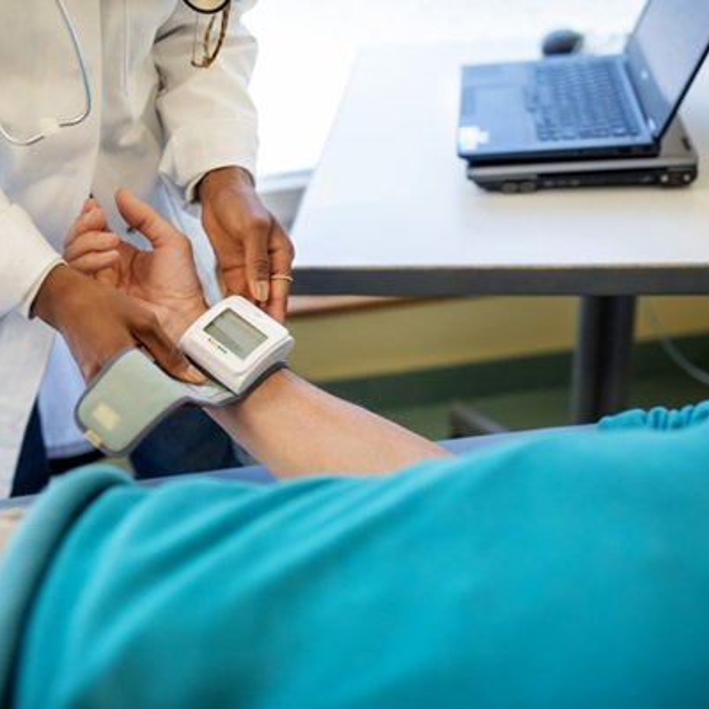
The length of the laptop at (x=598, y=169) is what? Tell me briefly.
About 0.31 m.

